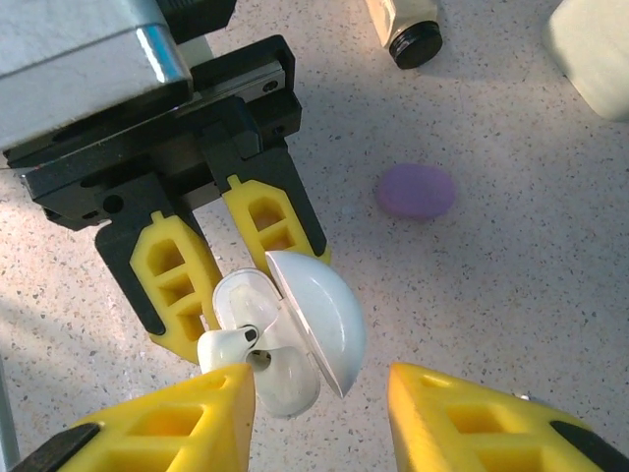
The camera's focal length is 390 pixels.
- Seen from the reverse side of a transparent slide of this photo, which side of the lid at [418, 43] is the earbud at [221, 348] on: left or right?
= right
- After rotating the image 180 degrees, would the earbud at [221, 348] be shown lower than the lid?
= no
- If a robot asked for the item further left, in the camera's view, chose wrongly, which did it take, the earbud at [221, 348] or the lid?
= the lid
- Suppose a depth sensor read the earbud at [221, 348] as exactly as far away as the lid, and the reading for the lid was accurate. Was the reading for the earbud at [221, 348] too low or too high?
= too high
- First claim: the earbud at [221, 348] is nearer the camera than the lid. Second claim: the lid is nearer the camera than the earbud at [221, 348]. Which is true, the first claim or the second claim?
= the first claim
